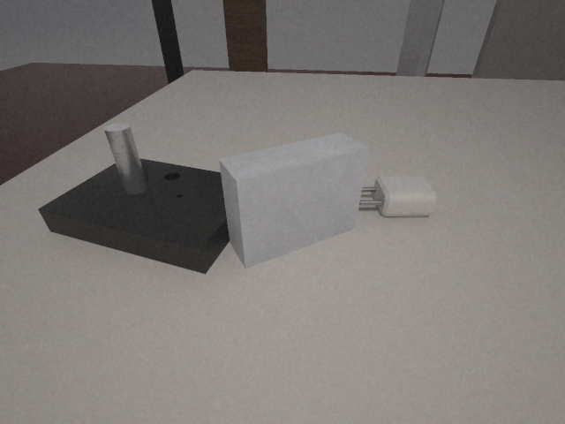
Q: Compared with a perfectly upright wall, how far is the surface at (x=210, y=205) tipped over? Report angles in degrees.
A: 90°
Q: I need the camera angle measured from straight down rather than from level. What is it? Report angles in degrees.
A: 54°
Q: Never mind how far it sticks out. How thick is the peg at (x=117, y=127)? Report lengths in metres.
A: 0.016 m
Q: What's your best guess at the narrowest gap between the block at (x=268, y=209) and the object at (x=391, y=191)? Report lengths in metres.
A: 0.012 m
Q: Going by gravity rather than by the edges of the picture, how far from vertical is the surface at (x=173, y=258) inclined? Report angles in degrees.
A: 0°
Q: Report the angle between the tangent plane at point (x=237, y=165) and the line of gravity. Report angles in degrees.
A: 90°
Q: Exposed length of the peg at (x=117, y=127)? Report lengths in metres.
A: 0.049 m
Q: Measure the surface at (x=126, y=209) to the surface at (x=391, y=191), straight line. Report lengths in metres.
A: 0.192 m
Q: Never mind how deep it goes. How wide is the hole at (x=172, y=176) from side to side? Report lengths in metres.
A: 0.013 m
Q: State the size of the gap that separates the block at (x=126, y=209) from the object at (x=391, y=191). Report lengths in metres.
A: 0.078 m
